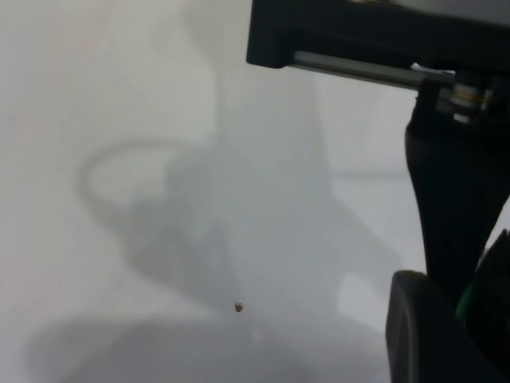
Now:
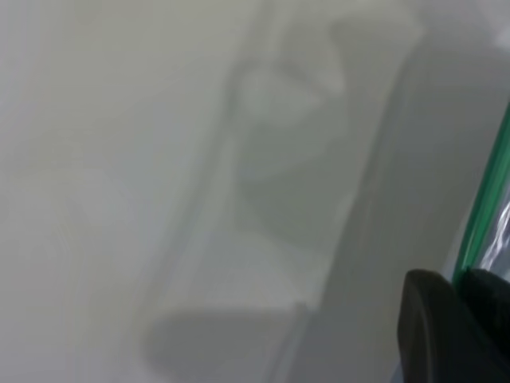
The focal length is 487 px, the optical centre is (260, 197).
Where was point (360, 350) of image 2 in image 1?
out of view
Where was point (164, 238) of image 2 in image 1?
out of view
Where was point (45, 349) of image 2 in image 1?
out of view
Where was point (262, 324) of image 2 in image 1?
out of view
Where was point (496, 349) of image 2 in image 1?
on the gripper
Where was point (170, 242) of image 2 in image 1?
out of view
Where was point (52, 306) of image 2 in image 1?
out of view
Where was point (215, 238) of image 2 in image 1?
out of view
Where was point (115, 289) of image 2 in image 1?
out of view
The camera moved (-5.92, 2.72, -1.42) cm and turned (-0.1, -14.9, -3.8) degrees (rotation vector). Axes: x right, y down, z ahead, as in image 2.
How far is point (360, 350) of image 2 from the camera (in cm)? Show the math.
In image 1: out of view, so can't triangulate
Depth ≈ 23.0 cm
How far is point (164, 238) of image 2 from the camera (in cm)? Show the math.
In image 1: out of view, so can't triangulate
Depth ≈ 24.5 cm
